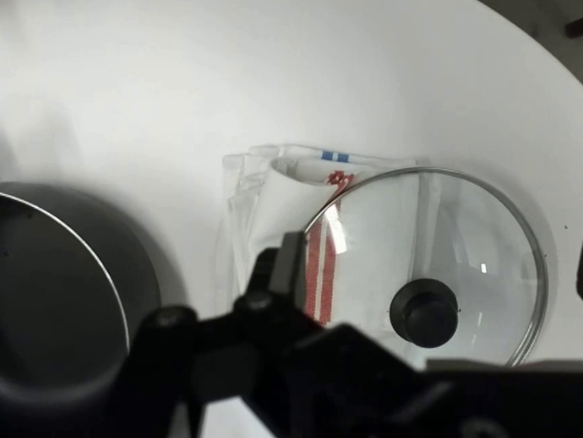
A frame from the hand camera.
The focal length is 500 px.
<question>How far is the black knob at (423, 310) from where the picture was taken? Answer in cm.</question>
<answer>41.7</answer>
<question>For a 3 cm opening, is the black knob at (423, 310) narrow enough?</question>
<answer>No</answer>
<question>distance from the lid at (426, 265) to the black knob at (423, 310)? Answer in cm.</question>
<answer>5.3</answer>
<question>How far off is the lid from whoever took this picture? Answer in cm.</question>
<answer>45.8</answer>
